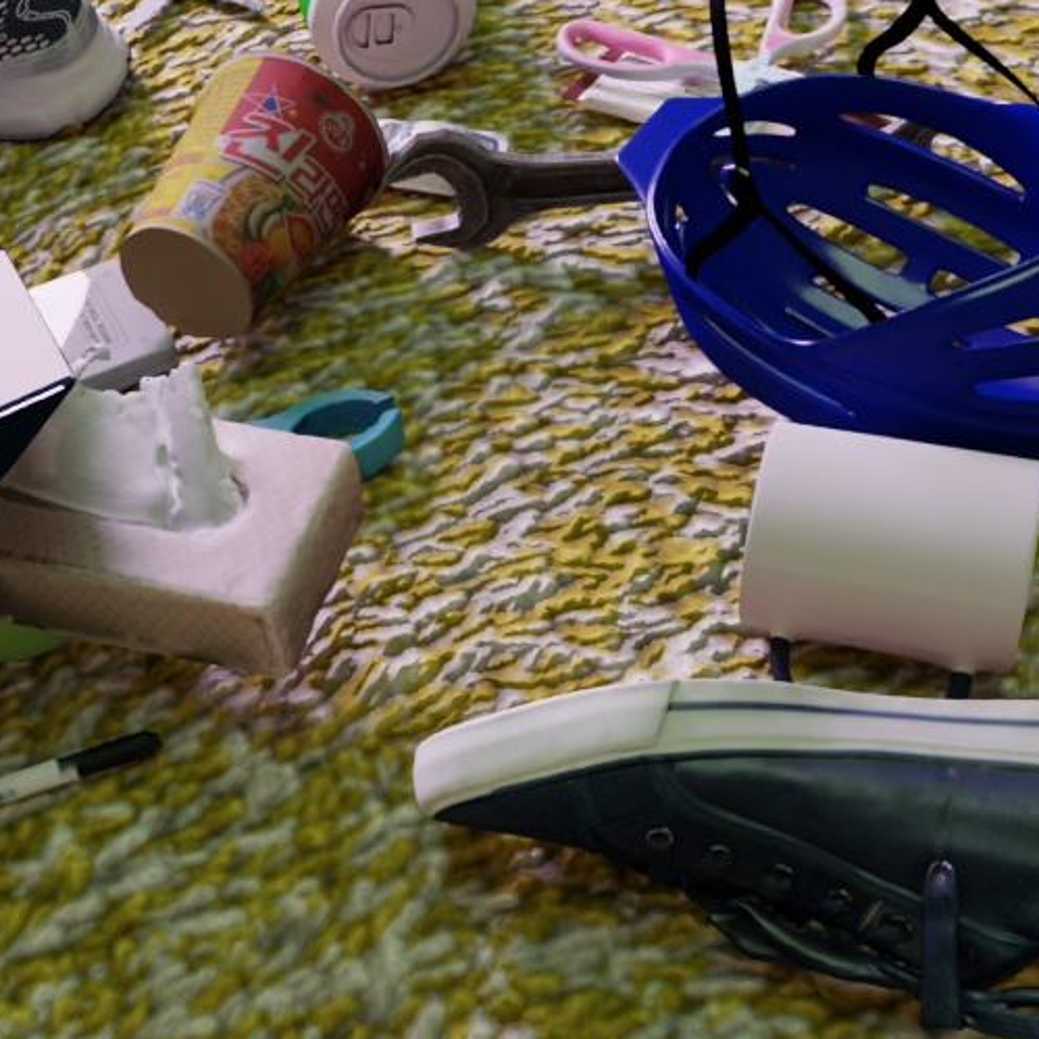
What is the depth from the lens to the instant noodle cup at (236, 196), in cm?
88.2
